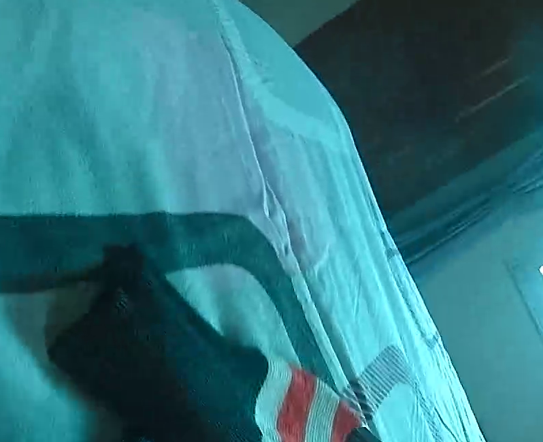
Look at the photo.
Which is closer to the camera if you compare the spot at (x=354, y=54) and the spot at (x=199, y=310)?
Looking at the spot at (x=354, y=54) and the spot at (x=199, y=310), the camera sits closer to the spot at (x=199, y=310).
How far back from the lens is the spot at (x=24, y=183)?
The image puts the spot at (x=24, y=183) at a depth of 0.15 m.
In this picture, how far from the camera is the spot at (x=228, y=302)?
The camera depth at the spot at (x=228, y=302) is 0.21 m.
the spot at (x=442, y=258) further than 1 m from cam
yep
Tell me the distance from the camera to the spot at (x=456, y=45).
Seen from the camera, the spot at (x=456, y=45) lies at a depth of 1.86 m.
Along the viewing direction, how far away is the spot at (x=483, y=230)?
The range from the camera to the spot at (x=483, y=230) is 1.68 m.
